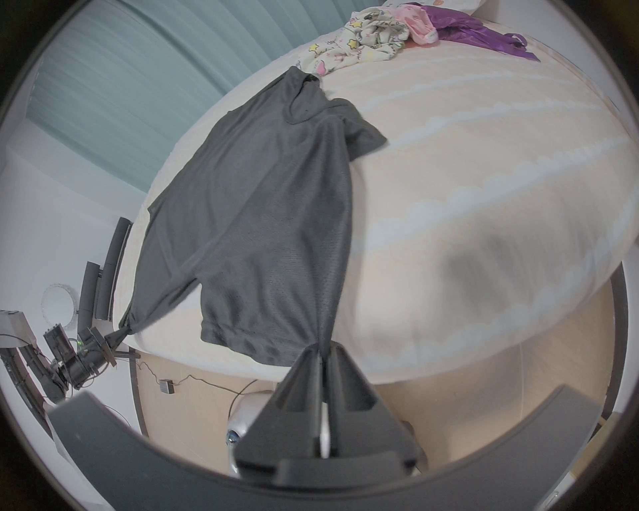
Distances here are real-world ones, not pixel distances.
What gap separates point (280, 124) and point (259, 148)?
0.044 meters

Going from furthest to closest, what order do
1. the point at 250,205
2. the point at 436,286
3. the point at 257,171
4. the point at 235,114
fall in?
the point at 235,114
the point at 257,171
the point at 250,205
the point at 436,286

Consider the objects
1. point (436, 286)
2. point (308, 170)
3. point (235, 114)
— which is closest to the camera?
point (436, 286)

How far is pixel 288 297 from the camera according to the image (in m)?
0.111

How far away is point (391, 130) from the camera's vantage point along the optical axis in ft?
0.408

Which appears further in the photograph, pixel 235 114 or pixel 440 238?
pixel 235 114

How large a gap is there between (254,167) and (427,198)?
18.3 centimetres

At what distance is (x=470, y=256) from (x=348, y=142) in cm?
11.9

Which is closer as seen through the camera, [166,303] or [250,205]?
[250,205]

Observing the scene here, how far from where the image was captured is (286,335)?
108mm

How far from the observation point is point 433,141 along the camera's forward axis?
104 mm

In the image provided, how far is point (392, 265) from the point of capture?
3.72 inches

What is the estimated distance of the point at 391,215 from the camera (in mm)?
103

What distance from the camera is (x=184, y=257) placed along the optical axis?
204 mm

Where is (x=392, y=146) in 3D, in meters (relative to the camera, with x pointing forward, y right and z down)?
(0.119, 0.060, -0.088)

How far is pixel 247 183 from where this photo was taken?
181 millimetres

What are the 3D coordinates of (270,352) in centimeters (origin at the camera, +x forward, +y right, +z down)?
(11.0, -3.5, 6.8)

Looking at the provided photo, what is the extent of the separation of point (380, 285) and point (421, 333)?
1.37 inches

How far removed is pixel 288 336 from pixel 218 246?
0.114 metres

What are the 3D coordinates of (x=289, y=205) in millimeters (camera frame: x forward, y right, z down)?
(129, -23, -38)

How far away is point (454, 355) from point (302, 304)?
9.4cm

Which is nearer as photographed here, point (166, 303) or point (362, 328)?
point (362, 328)

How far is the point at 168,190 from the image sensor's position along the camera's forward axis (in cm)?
36.7
